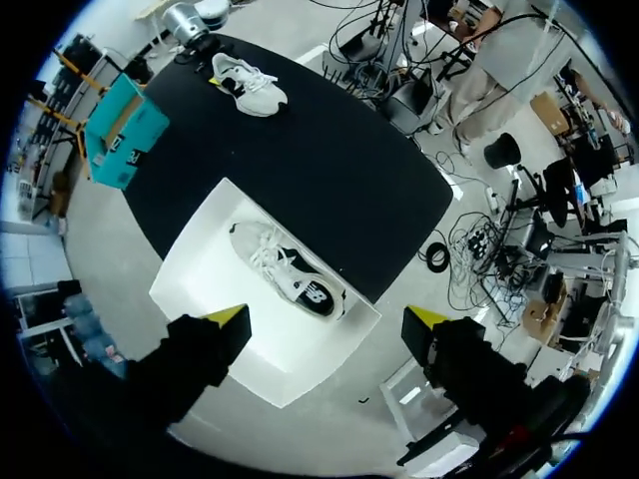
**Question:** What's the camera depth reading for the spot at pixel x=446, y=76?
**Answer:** 140.1cm.

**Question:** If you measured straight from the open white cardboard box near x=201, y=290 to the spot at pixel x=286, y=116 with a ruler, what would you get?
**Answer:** 50.6cm.

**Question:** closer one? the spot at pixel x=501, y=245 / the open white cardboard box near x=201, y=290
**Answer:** The open white cardboard box near x=201, y=290.

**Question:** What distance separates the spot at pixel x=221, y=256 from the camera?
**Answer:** 46.7cm.

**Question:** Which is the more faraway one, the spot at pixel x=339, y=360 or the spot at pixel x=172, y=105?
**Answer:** The spot at pixel x=172, y=105.

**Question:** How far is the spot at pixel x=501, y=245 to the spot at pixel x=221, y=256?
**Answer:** 180.5cm.

